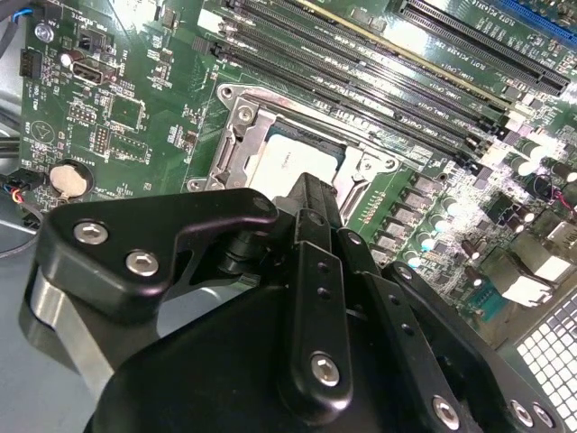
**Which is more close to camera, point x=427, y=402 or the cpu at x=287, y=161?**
Point x=427, y=402

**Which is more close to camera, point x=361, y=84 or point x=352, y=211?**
Point x=361, y=84

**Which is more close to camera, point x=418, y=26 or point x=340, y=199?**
Point x=418, y=26

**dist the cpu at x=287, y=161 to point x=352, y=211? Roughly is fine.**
2 in

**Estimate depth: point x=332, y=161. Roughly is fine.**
7 in

